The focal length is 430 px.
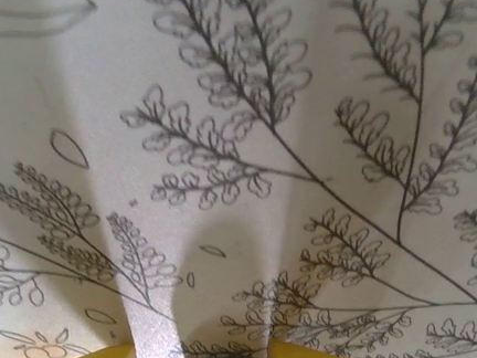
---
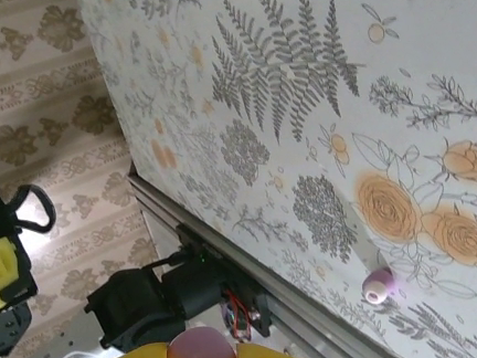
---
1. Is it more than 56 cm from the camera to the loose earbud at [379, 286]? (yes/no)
no
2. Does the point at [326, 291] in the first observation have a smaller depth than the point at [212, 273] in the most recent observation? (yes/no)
yes
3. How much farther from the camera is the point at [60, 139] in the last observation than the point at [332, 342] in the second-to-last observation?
60.0 cm
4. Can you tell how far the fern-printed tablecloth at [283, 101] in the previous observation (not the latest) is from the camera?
6.0 cm
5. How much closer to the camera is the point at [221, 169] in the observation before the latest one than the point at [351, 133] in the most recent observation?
17.0 cm
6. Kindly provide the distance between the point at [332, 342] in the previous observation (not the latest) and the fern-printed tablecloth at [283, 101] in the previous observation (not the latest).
5.7 cm
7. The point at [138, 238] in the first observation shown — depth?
7.1 cm
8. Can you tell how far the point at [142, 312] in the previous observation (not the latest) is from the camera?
8.1 cm
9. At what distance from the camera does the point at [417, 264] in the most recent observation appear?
23.2 cm
